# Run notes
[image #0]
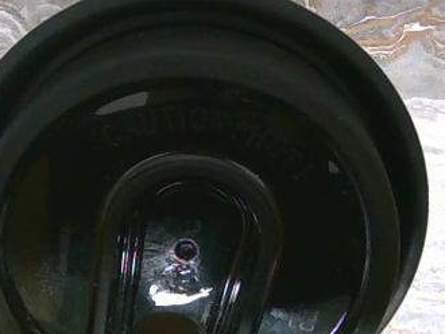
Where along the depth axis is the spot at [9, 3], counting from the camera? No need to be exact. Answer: Roughly 0.19 m.
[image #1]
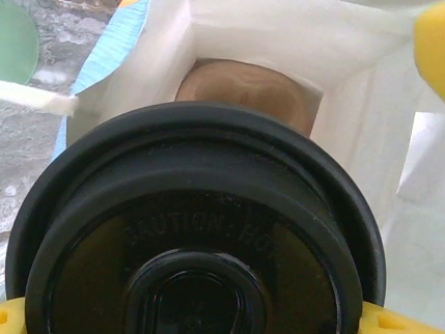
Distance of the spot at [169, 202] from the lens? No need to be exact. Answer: Roughly 0.08 m.
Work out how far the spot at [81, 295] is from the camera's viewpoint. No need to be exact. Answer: Roughly 0.08 m.
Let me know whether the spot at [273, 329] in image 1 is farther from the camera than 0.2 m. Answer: No.
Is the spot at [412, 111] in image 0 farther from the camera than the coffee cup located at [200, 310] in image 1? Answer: Yes.
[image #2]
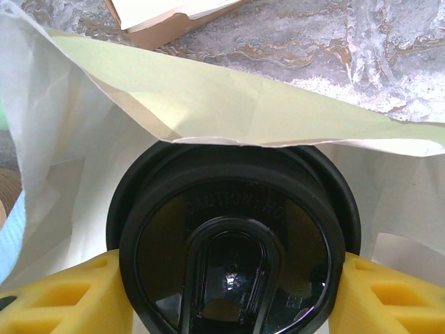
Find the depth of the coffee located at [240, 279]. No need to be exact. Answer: Roughly 0.08 m.
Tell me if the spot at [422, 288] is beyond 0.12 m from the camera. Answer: No.
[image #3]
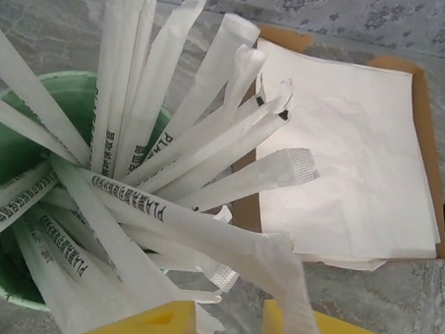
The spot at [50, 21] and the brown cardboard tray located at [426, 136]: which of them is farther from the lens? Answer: The brown cardboard tray located at [426, 136].
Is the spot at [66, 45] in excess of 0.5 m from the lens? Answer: No.
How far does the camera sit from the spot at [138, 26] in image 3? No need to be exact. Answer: Roughly 0.15 m.
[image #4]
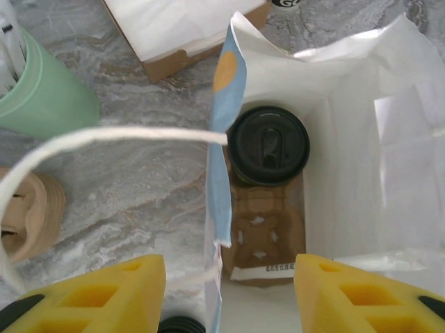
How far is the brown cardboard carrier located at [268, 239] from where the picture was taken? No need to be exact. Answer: Roughly 0.38 m.
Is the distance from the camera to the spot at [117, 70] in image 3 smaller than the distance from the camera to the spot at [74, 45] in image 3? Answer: Yes.
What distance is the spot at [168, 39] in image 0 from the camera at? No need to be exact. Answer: Roughly 0.09 m.
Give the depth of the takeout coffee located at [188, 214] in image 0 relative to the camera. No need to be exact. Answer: Roughly 0.10 m.
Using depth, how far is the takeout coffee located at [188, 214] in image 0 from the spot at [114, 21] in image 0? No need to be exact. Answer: Roughly 0.04 m.
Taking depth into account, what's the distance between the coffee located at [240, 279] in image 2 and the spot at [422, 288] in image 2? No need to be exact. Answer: Roughly 0.05 m.
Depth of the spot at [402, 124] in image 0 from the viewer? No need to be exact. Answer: Roughly 0.11 m.
